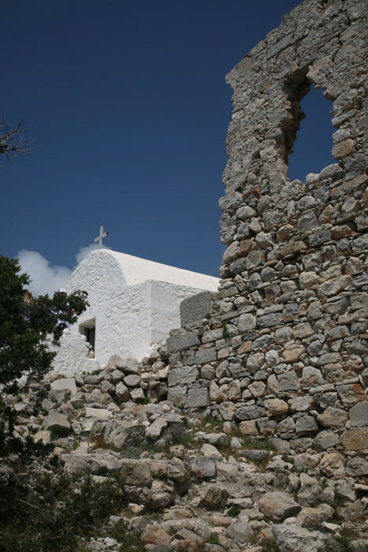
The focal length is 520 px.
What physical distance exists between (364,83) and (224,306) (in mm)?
4005

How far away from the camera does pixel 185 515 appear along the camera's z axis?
17.9 feet

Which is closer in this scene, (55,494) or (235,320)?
(55,494)

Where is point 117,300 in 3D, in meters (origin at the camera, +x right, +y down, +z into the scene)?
(-1.63, 0.60, 12.61)

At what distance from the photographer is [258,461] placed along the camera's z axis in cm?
682

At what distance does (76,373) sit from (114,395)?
8.33 ft

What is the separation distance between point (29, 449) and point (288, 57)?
734 centimetres

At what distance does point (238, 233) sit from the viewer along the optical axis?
884cm

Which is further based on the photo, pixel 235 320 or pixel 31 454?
pixel 235 320

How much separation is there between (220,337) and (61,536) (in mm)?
4681

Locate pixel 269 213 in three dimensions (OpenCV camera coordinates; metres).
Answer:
(1.37, -1.01, 8.37)

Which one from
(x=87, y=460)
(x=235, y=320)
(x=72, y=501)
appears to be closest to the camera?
(x=72, y=501)

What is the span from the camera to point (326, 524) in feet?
17.1

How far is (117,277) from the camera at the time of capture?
1284 cm

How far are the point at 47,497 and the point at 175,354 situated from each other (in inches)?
183

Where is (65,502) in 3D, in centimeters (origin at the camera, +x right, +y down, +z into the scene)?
(-110, 211, 484)

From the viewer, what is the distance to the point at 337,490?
20.0 feet

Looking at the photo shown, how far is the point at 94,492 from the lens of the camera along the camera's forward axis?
4.91m

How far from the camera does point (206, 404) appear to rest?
8.38m

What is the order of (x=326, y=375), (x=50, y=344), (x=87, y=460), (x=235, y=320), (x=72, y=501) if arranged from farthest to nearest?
(x=50, y=344)
(x=235, y=320)
(x=326, y=375)
(x=87, y=460)
(x=72, y=501)

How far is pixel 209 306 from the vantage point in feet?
29.6

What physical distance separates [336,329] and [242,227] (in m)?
2.61

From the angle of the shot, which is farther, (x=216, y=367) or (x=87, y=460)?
(x=216, y=367)
